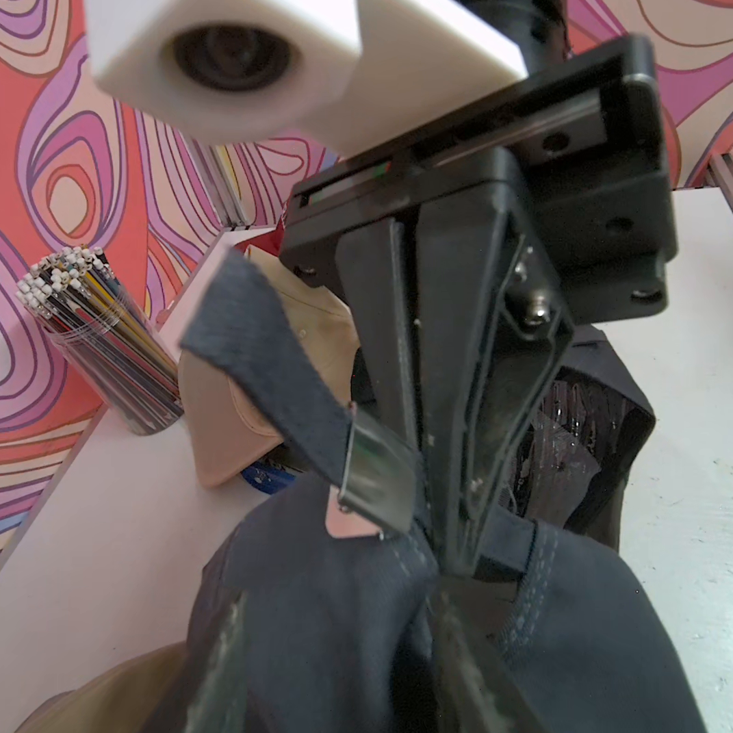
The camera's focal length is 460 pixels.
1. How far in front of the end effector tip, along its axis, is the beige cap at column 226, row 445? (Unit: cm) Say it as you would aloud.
thirty centimetres
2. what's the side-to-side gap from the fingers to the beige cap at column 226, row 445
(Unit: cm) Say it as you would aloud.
left by eleven centimetres
